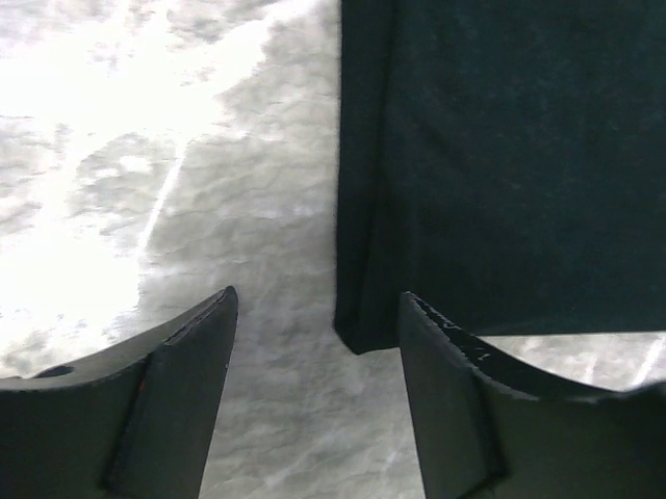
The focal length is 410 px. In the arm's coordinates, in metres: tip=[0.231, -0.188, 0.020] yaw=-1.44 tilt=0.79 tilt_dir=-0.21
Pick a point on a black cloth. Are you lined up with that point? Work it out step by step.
Black cloth: at (503, 186)
Going straight down, the gripper lands at: (306, 292)
Error right in the image ~ 0.085 m
Error up in the image ~ 0.042 m
Image right, in the arm's axes = (cos(yaw), sin(yaw)) = (cos(-1.44), sin(-1.44)) = (0.130, -0.991)
Image up, in the arm's axes = (-sin(yaw), cos(yaw)) = (0.991, 0.130)
Move = error right * image right + error up * image up = 0.085 * (0.130, -0.991) + 0.042 * (0.991, 0.130) = (0.053, -0.079) m
New position = tip + move = (0.231, -0.188) + (0.053, -0.079) = (0.284, -0.267) m
Length of the move = sqrt(0.053**2 + (-0.079)**2) = 0.095 m
Lined up (within 0.02 m)? 0.095 >= 0.02, so no
